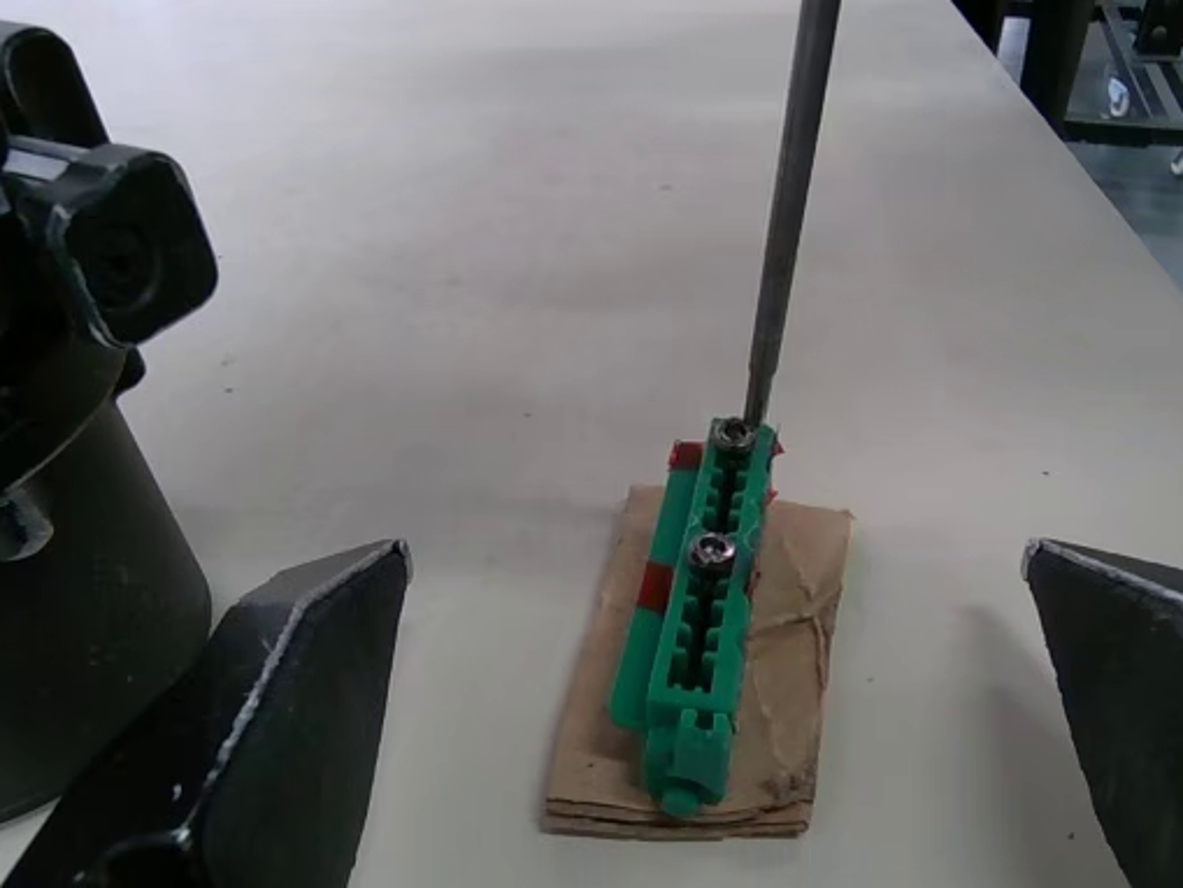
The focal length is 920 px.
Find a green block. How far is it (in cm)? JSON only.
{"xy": [677, 691], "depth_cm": 9.0}
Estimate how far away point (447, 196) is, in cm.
19.5
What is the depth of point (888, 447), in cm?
13.2
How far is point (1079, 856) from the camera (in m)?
0.088
